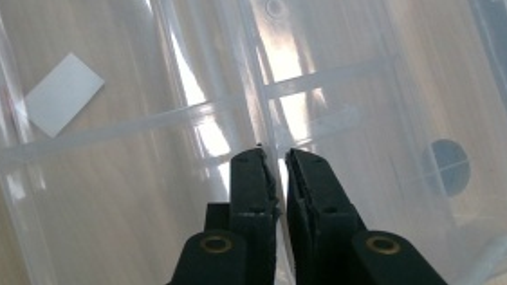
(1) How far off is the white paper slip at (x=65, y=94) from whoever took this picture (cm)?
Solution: about 26 centimetres
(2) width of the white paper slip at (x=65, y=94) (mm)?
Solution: about 31 millimetres
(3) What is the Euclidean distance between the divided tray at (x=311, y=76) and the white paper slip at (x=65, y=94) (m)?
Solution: about 0.18 metres
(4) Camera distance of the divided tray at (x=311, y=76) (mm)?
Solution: about 309 millimetres
